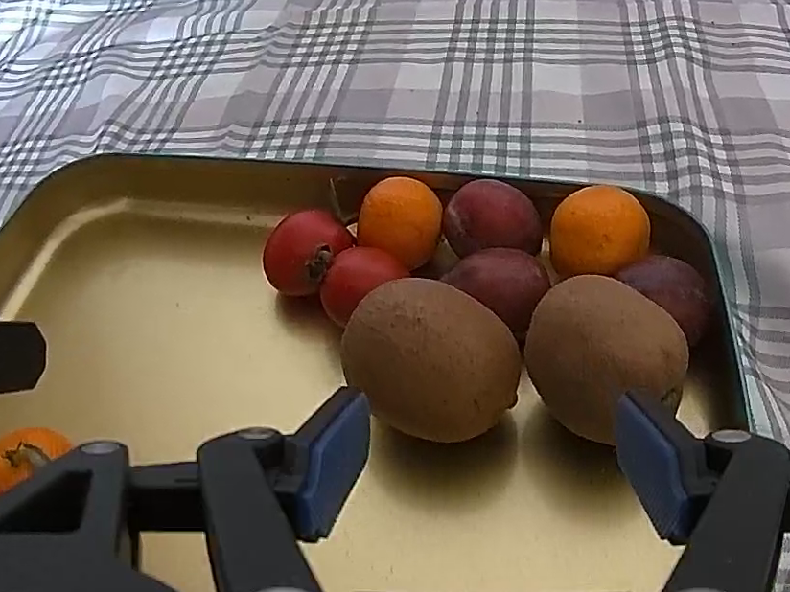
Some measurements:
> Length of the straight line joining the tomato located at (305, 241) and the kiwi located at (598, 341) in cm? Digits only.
12.6
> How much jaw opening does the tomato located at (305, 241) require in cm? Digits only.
3.7
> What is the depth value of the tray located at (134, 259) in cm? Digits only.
29.9
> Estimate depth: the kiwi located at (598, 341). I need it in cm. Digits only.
21.5
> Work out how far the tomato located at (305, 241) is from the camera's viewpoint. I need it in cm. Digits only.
27.6
